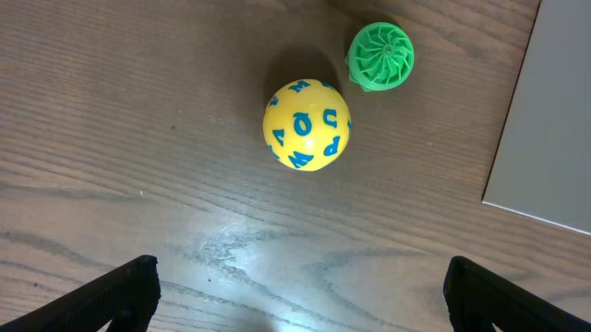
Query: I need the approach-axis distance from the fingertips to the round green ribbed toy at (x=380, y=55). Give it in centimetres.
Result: 17.0
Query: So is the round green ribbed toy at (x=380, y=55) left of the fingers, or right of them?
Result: right
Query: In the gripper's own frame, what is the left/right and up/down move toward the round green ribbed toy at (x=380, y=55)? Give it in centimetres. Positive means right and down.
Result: (6.3, -4.8)
